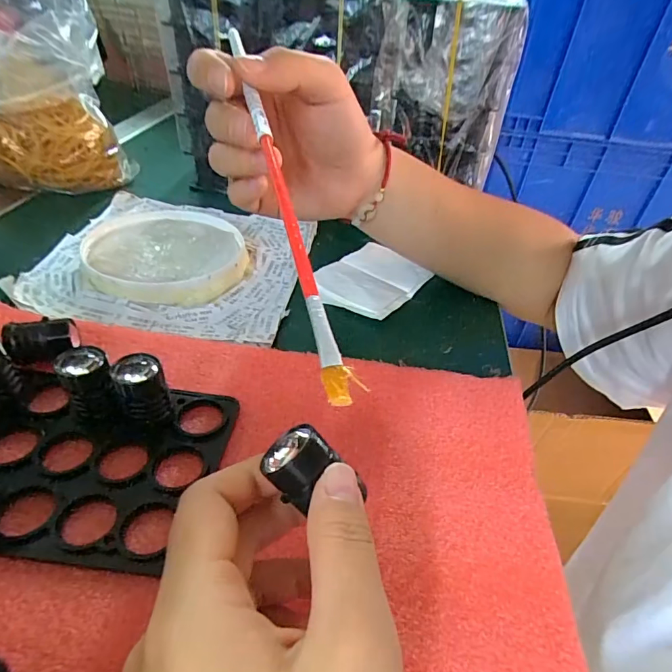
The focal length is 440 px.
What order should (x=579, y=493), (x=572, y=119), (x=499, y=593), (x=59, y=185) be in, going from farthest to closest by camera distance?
1. (x=572, y=119)
2. (x=579, y=493)
3. (x=59, y=185)
4. (x=499, y=593)

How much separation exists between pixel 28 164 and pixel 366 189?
0.333m

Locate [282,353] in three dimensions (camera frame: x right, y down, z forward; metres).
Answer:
(-0.033, 0.014, 0.283)

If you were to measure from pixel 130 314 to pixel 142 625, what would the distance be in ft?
0.704

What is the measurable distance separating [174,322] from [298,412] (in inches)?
4.93

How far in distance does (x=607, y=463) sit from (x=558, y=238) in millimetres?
453

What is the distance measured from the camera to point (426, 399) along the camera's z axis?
10.05 inches

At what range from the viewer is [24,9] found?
0.454 metres

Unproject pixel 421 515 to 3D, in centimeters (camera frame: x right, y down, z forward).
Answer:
(4.1, 8.6, 19.6)

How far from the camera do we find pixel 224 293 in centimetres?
34.3

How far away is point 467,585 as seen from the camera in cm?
17.0

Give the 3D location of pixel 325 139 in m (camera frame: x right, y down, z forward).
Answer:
(-0.005, -0.110, 0.274)

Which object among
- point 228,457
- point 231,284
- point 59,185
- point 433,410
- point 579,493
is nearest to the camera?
point 228,457

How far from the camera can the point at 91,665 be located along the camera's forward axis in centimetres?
14.4

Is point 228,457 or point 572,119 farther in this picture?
point 572,119

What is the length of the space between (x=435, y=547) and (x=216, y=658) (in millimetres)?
118

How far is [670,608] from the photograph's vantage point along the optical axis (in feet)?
0.599

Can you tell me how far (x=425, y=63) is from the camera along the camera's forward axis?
0.401 m

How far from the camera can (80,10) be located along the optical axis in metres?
0.445

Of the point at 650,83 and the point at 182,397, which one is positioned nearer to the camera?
the point at 182,397

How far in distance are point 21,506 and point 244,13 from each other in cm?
40.2

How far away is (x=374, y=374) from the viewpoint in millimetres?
271
